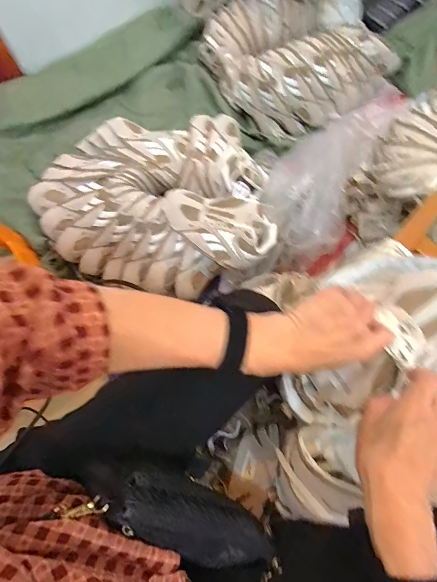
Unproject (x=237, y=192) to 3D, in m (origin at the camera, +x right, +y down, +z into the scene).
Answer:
(0.040, -0.203, 0.719)

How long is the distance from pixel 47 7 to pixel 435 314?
1.136 metres

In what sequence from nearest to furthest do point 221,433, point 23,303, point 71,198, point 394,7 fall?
point 23,303 → point 221,433 → point 71,198 → point 394,7

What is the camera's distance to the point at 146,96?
0.997 m

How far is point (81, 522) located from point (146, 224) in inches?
22.14

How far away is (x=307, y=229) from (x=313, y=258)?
0.223 ft

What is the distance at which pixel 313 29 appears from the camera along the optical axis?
93.9cm

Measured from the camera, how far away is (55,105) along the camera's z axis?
934 millimetres

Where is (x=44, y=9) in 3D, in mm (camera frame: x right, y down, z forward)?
(-447, -725, 891)

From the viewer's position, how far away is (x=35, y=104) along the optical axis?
3.019ft

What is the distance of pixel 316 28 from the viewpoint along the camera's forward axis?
3.086 feet

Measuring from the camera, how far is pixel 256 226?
705 mm

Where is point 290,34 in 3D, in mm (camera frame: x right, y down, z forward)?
(192, -686, 926)

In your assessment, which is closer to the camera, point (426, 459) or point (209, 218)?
point (426, 459)

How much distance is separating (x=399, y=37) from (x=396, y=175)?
0.710 meters

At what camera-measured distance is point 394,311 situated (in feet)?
1.276

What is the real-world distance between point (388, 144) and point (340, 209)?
185mm

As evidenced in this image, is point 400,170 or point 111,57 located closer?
point 400,170

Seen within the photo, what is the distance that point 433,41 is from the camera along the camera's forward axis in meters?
1.030

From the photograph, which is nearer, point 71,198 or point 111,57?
point 71,198

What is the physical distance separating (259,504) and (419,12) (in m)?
1.401

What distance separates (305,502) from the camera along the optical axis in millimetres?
381

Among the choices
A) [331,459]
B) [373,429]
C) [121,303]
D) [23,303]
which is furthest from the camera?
[331,459]
